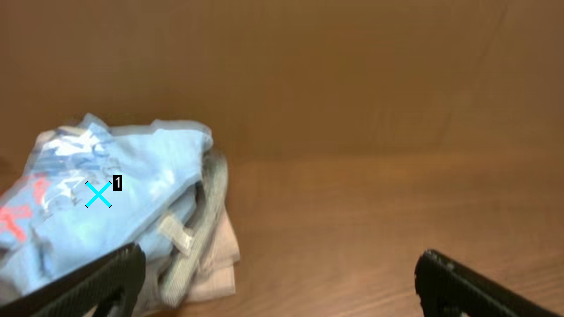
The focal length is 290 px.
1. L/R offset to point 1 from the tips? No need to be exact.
Left 19 centimetres.
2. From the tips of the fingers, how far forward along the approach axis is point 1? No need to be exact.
18 centimetres.
